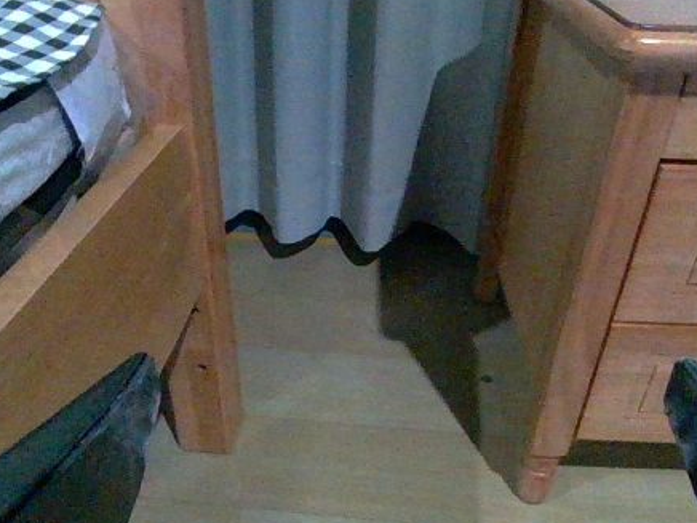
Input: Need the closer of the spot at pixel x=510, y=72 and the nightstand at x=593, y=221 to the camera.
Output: the nightstand at x=593, y=221
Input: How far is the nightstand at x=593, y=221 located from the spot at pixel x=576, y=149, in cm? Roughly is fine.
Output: 7cm
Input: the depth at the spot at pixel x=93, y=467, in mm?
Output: 82mm
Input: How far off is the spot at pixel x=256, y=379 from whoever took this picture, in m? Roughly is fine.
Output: 0.80m
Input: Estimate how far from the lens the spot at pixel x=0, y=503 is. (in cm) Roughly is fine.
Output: 7cm
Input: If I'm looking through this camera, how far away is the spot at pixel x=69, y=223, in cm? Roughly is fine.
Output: 36cm
